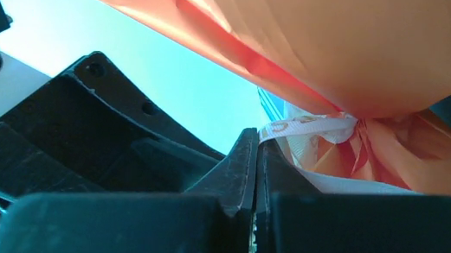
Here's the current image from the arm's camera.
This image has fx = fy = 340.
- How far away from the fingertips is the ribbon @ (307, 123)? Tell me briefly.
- Measured from the fingertips, the ribbon @ (307, 123) is 37 millimetres away.
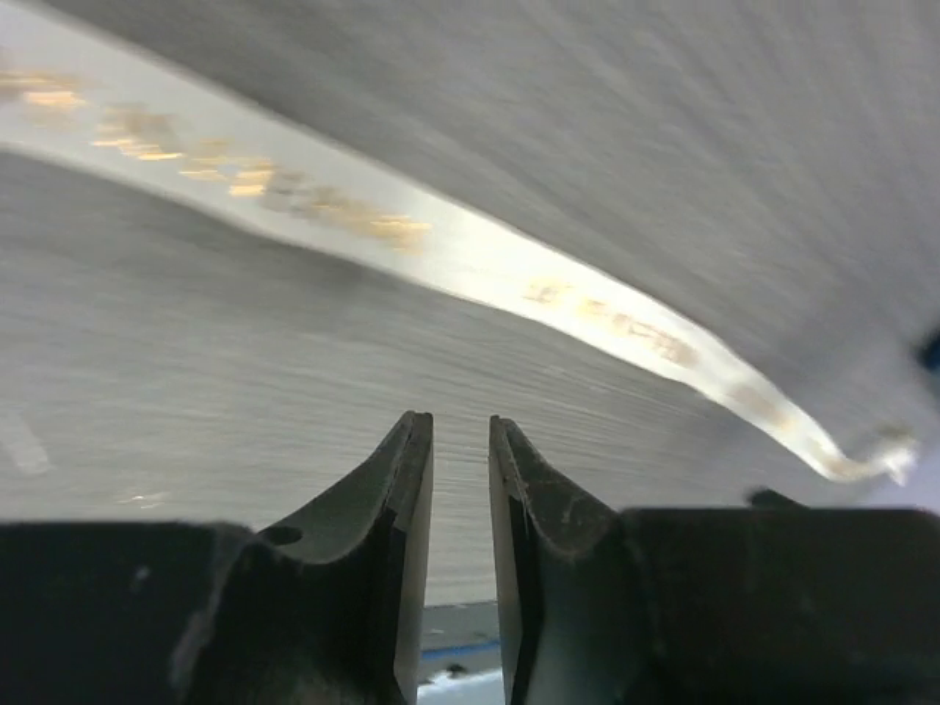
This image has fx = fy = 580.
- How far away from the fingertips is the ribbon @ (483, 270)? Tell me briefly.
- Measured from the fingertips, the ribbon @ (483, 270) is 52 millimetres away.
